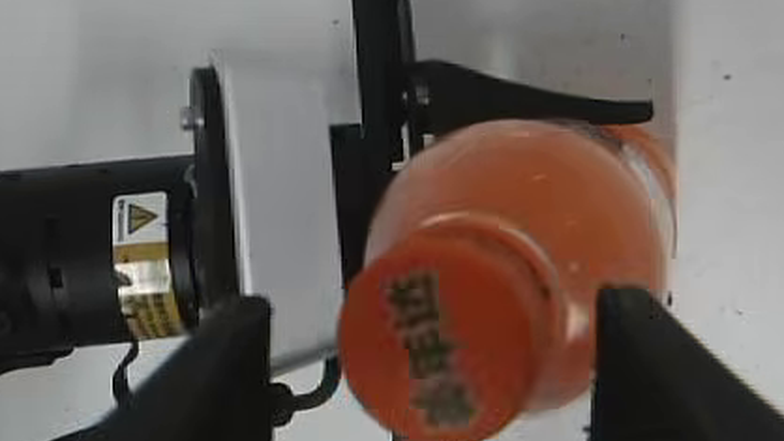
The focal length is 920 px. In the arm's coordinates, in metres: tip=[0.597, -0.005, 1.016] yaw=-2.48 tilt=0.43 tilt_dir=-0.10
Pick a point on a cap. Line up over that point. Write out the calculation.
Cap: at (451, 351)
Spot straight below the gripper: (435, 357)
Gap right in the picture ≈ 0.002 m
Gap up in the picture ≈ 0.001 m
Picture right, in the arm's axes = (cos(yaw), sin(yaw)) = (cos(-2.48), sin(-2.48)) = (-0.789, -0.614)
Picture up, in the arm's axes = (-sin(yaw), cos(yaw)) = (0.614, -0.789)
Move = gap right · picture right + gap up · picture up = 0.002 · (-0.789, -0.614) + 0.001 · (0.614, -0.789) = (-0.001, -0.002) m
Target = tip + move = (0.597, -0.005) + (-0.001, -0.002) = (0.596, -0.007) m
Distance to move = √((-0.001)² + (-0.002)²) = 0.002 m
Already lined up (within 0.02 m)? 0.002 < 0.02, so yes
